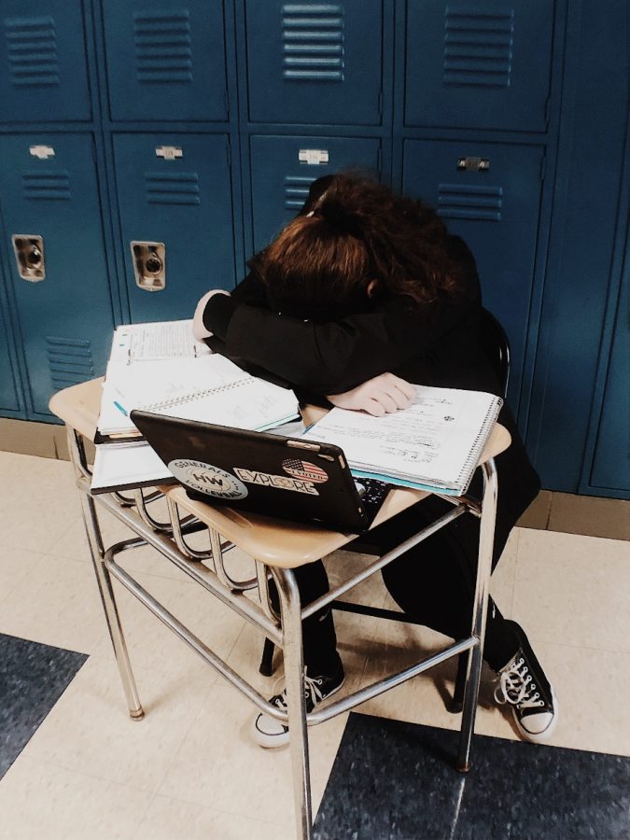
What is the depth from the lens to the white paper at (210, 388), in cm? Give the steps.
Edge pixels: (99, 413), (298, 402)
Actual size across the view ≈ 33.0 cm
Size in pixels = √((298 − 99)² + (413 − 402)²) = 199 px
Focal length ≈ 750 px
Depth = focal length × actual size / size in pixels = 750 × 33.0 / 199 = 124.4 cm
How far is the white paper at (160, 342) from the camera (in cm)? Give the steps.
Edge pixels: (109, 359), (209, 349)
Actual size across the view ≈ 20.3 cm
Size in pixels = √((209 − 109)² + (359 − 349)²) = 100 px
Depth = focal length × actual size / size in pixels = 750 × 20.3 / 100 = 152.2 cm
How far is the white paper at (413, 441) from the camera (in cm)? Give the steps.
Edge pixels: (305, 432), (476, 469)
Actual size across the view ≈ 26.2 cm
Size in pixels = √((476 − 305)² + (469 − 432)²) = 175 px
Depth = focal length × actual size / size in pixels = 750 × 26.2 / 175 = 112.3 cm
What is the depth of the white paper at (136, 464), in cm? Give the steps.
Edge pixels: (90, 484), (171, 474)
Actual size across the view ≈ 12.1 cm
Size in pixels = √((171 − 90)² + (484 − 474)²) = 82 px
Depth = focal length × actual size / size in pixels = 750 × 12.1 / 82 = 110.7 cm
